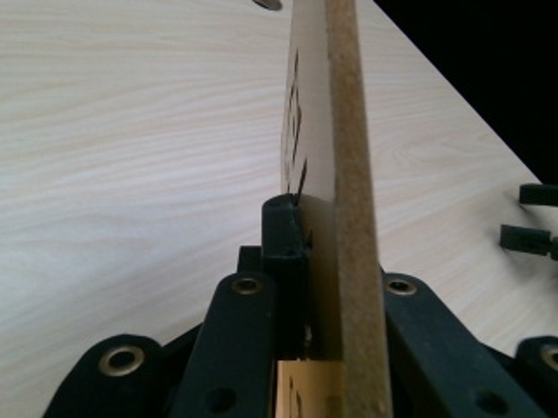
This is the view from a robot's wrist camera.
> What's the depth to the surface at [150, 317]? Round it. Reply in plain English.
The z-distance from the camera to the surface at [150, 317] is 20 cm.
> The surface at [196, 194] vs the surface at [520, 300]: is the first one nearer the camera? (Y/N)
Y.
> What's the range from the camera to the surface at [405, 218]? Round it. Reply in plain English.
Looking through the camera, the surface at [405, 218] is about 34 cm away.
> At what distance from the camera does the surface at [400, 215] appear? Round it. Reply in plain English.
Relative to the camera, the surface at [400, 215] sits at a depth of 34 cm.
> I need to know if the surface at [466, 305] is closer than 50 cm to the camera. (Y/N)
Y.
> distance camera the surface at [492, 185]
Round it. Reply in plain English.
The surface at [492, 185] appears at a camera distance of 45 cm.
